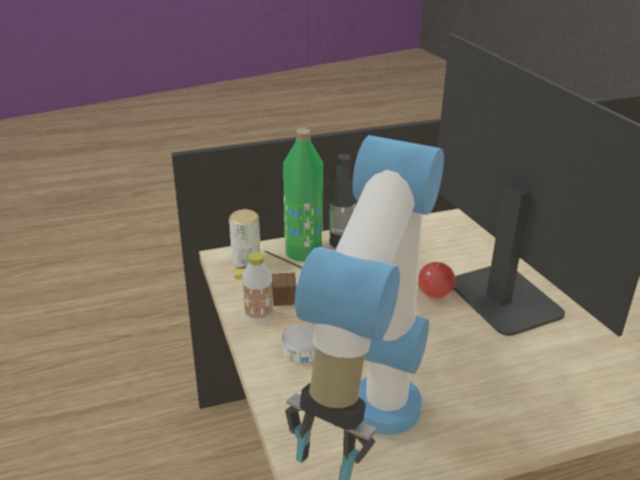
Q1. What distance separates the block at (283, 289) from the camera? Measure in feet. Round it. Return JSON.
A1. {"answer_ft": 5}

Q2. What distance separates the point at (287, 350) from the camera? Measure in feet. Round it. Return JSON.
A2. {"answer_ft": 5}

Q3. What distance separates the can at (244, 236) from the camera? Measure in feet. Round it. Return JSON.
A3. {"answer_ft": 5}

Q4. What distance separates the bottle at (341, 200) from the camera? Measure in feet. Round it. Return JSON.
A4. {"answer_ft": 6}

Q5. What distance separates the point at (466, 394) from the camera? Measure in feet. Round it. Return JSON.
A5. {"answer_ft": 4}

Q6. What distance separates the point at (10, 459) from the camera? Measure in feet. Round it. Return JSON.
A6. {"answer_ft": 7}

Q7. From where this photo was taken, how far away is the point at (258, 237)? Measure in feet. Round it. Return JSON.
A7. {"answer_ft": 5}

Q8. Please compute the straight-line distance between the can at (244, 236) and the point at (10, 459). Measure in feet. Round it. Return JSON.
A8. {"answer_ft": 4}

